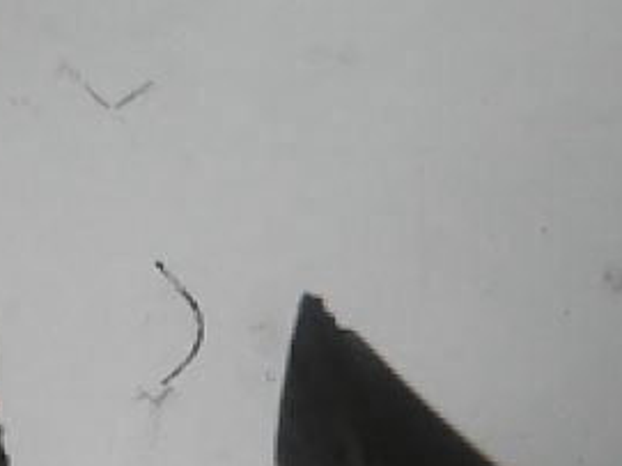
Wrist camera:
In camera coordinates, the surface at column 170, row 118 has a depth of 15.5 inches.
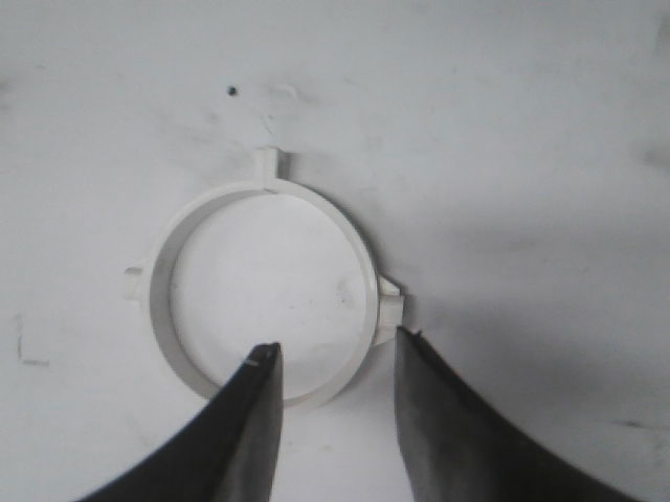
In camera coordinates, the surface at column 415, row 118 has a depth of 10.4 inches.
